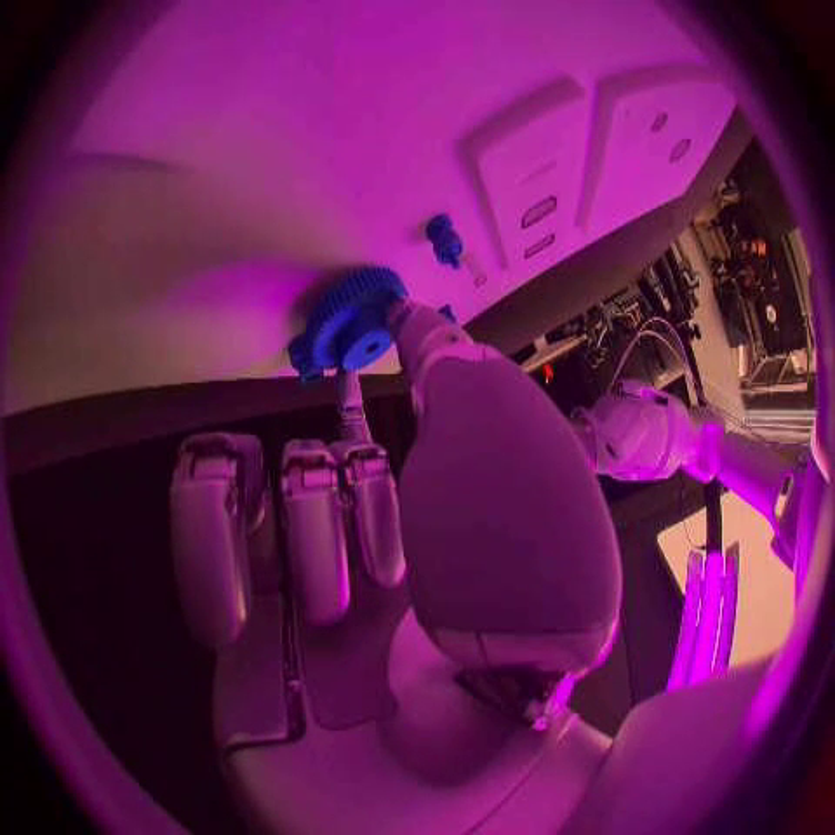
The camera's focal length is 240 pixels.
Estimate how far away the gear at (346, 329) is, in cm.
13.1
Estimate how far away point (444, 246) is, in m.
0.102
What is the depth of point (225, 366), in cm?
11.7
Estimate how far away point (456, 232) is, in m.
0.112
